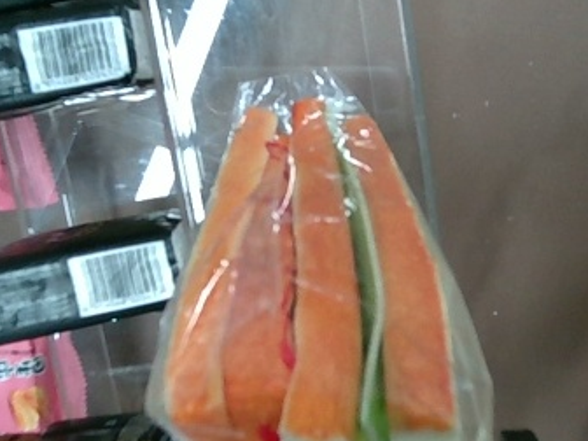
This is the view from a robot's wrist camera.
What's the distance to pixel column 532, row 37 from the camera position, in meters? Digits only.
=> 0.333
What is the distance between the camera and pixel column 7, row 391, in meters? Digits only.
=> 0.321
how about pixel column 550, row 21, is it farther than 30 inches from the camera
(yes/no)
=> No.
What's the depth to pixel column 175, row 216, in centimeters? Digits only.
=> 24.5
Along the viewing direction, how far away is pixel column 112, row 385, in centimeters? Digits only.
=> 35.6
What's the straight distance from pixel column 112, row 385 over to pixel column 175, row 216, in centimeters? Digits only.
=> 15.0
